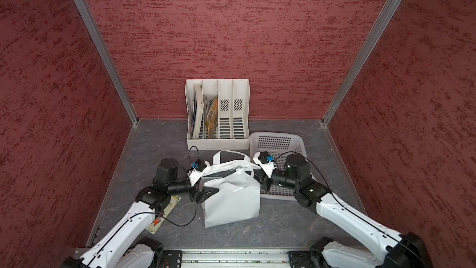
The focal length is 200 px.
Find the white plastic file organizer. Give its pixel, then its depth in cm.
(217, 110), 104.8 cm
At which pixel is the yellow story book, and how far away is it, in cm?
(211, 106), 96.9 cm
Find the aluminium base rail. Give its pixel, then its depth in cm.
(196, 263), 76.4 cm
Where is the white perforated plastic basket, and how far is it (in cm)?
(279, 145), 105.8 cm
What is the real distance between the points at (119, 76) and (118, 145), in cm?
36.5
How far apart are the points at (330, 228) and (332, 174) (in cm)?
27.5
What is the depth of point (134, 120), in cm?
124.5
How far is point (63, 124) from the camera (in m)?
0.709
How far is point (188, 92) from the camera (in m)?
1.091
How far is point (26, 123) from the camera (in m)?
0.575
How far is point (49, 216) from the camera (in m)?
0.654
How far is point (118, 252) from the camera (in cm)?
45.0
